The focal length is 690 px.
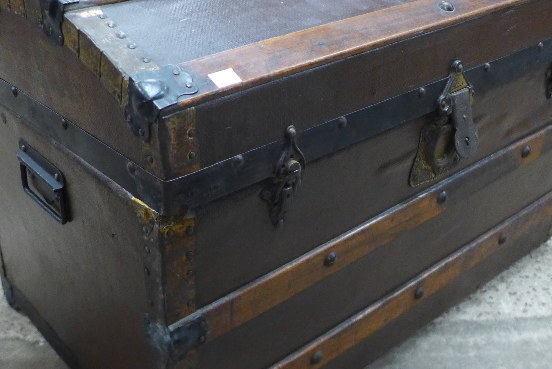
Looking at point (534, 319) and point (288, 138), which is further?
point (534, 319)

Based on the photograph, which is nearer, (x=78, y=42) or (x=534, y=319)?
(x=78, y=42)

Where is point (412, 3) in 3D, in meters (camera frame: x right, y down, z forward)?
(0.25, -0.33, 1.27)

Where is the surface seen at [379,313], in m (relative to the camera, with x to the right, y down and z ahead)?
(0.22, 0.27, 1.46)

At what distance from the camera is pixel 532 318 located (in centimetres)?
170

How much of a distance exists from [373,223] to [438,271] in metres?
0.31

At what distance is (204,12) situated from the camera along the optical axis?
3.66ft

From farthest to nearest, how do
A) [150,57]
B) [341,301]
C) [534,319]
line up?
[534,319] > [341,301] > [150,57]

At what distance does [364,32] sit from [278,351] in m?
0.59

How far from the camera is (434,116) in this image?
1.32 meters

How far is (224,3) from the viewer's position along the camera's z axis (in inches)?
45.5

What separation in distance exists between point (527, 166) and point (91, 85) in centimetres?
110

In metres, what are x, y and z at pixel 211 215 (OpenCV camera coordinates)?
(-0.10, 0.05, 1.04)

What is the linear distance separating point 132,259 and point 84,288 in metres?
0.25

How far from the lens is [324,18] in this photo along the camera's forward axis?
1166 mm

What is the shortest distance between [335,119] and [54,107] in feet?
1.51

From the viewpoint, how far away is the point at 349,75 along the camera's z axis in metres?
1.12

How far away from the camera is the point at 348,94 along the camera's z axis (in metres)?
1.14

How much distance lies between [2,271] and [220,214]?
2.75ft

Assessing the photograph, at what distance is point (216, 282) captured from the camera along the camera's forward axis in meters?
1.10

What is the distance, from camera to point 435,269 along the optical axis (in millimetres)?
1546

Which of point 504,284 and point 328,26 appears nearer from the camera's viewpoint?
point 328,26

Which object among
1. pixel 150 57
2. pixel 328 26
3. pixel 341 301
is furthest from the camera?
pixel 341 301
